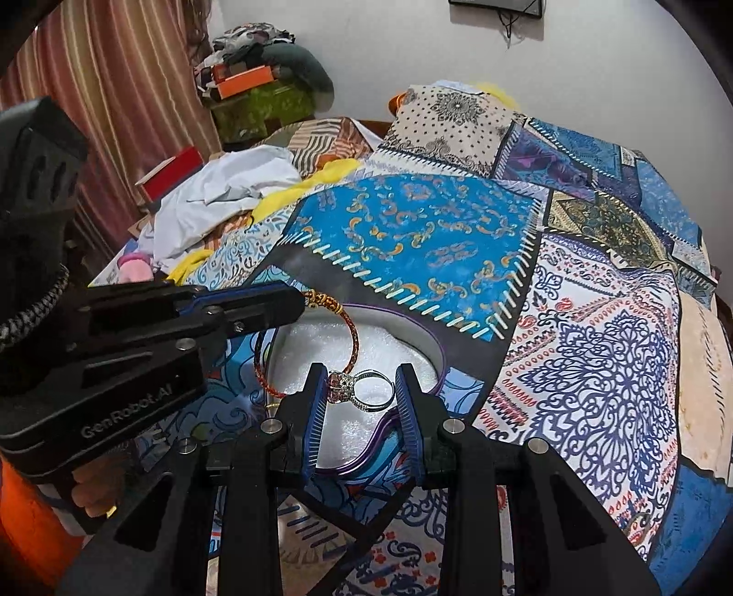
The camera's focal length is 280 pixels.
[request] depth from camera for point (176, 372)
[reply] About 2.7 inches
[request] Find the distance between point (286, 371) and the camera.
[reply] About 6.2 inches
[request] Is the separation between point (523, 201) and the camera under 8.5 inches?
[reply] No
